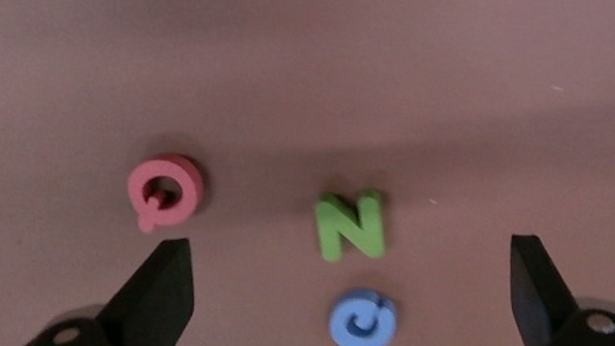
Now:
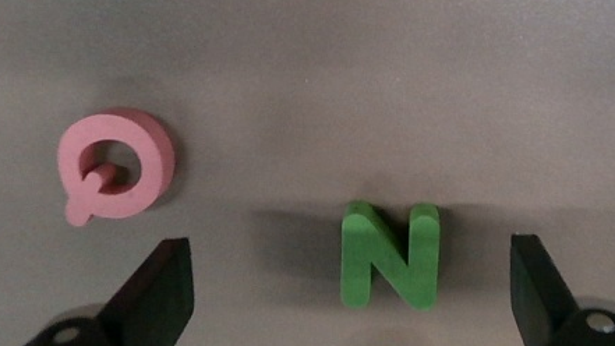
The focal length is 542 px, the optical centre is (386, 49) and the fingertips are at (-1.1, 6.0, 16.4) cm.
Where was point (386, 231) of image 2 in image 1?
[345, 210]
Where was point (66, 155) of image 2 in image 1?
[133, 188]
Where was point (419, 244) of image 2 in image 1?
[367, 216]
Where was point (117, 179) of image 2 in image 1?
[168, 198]
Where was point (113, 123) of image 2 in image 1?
[162, 165]
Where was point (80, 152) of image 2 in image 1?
[142, 186]
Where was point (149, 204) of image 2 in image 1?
[190, 213]
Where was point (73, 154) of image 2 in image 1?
[137, 187]
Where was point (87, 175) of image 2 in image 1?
[148, 199]
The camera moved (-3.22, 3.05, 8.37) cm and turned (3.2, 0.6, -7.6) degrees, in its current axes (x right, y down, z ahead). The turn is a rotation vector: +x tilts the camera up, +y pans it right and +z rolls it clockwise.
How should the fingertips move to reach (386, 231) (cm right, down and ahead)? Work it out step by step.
In image 1: (345, 210)
Lens distortion: small
Without the rotation = (345, 210) rotated by (-3.2, -0.6, 7.6) degrees = (315, 236)
Shift in x = 315 - 386 = -71 px
Pixels from centre = 315 - 386 = -71 px
Depth = (focal length * move right - pixels from centre * move ahead) / shift = (542 * (-3.22) - (-71) * 8.37) / (-71) = (-1745.24 - (-594.27)) / (-71) = -1150.97 / (-71) = 16.2 cm
Right of the camera = (x - centre x) * depth / focal length = (386 - 386) * 16.2 / 542 = 0.0 cm
Down from the camera = (y - centre y) * depth / focal length = (231 - 49) * 16.2 / 542 = 5.4 cm
Offset = (right, down, depth) - fingertips = (0.0, 5.4, 16.2) - (-1.1, 6.0, 16.4) = (1.1, -0.6, -0.2) cm
If I closed now, would that point be between the fingertips? yes
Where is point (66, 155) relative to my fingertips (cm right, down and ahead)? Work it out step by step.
In image 1: (133, 188)
Lens distortion: small
Without the rotation = (133, 188) rotated by (-3.2, -0.6, 7.6) degrees = (104, 185)
Shift in x = 104 - 66 = 38 px
Pixels from centre = 104 - 386 = -282 px
Depth = (focal length * move right - pixels from centre * move ahead) / shift = (542 * (-3.22) - (-282) * 8.37) / 38 = (-1745.24 - (-2360.34)) / 38 = 615.1 / 38 = 16.2 cm
Right of the camera = (x - centre x) * depth / focal length = (66 - 386) * 16.2 / 542 = -9.6 cm
Down from the camera = (y - centre y) * depth / focal length = (155 - 49) * 16.2 / 542 = 3.2 cm
Offset = (right, down, depth) - fingertips = (-9.6, 3.2, 16.2) - (-1.1, 6.0, 16.4) = (-8.5, -2.8, -0.2) cm
If I closed now, would that point be between the fingertips? no
